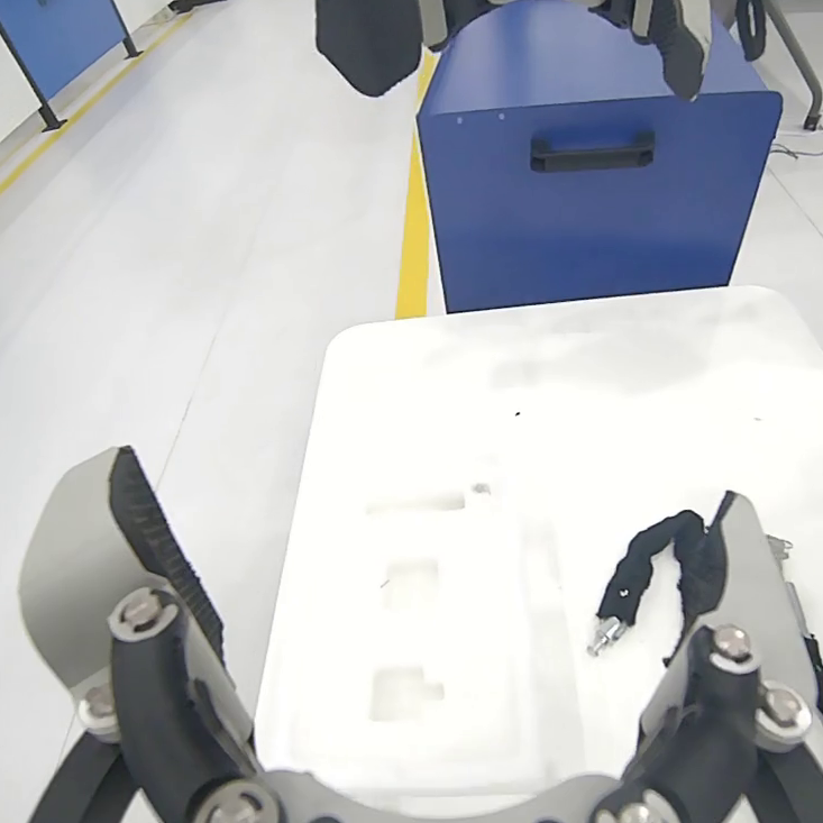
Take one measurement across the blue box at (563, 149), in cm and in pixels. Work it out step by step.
Physical size: about 40.6 cm
Edges: (424, 163), (776, 128)
Size in pixels = sqrt((776 - 424)^2 + (163 - 128)^2) = 354 px
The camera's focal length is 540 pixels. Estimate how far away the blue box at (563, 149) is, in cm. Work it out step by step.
Depth = focal length * physical size / size in pixels = 540 * 40.6 / 354 = 61.9 cm
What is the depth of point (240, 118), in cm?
295.2
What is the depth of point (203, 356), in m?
1.726
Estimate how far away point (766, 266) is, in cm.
166.3
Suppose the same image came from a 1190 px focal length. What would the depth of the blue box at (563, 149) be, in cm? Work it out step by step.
Depth = focal length * physical size / size in pixels = 1190 * 40.6 / 354 = 136.5 cm
